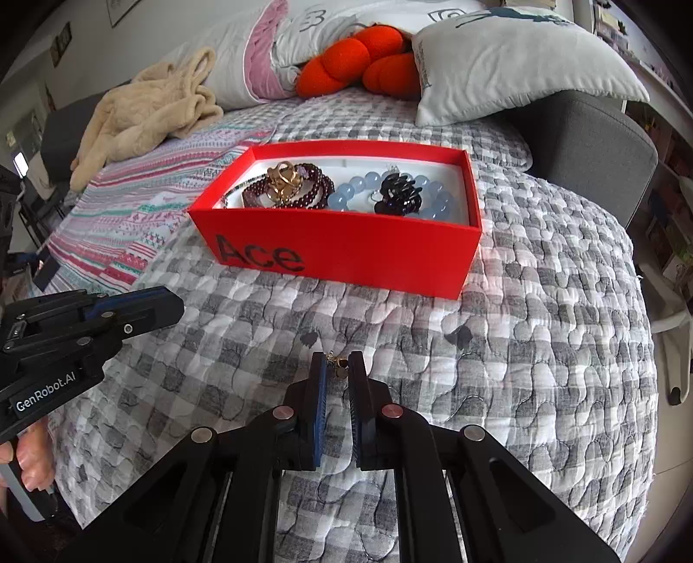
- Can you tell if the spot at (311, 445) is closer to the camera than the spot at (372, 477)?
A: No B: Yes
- B: Yes
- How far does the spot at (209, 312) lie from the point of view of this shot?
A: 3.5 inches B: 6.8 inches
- B: 6.8 inches
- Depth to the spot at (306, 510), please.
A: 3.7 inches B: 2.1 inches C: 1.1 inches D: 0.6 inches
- A: 3.7 inches
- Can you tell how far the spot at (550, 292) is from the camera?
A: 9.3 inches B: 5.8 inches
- B: 5.8 inches
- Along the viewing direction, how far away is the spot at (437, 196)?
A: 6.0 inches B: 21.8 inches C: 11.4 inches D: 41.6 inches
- A: 6.0 inches
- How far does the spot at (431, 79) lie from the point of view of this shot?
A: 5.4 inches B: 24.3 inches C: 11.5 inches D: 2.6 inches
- C: 11.5 inches
